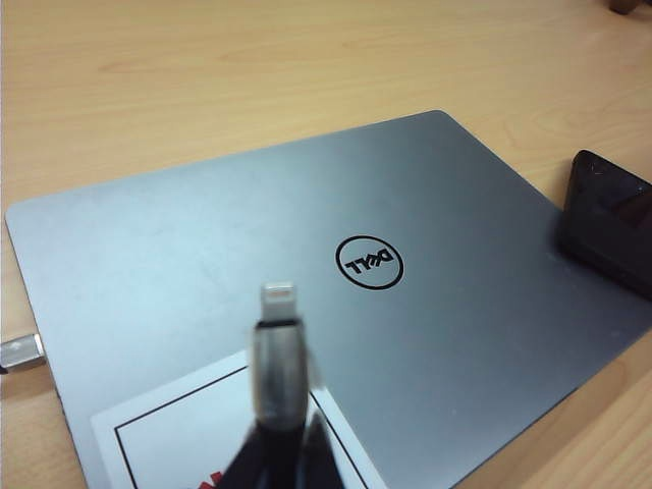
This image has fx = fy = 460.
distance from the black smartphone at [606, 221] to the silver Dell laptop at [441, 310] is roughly 19 cm
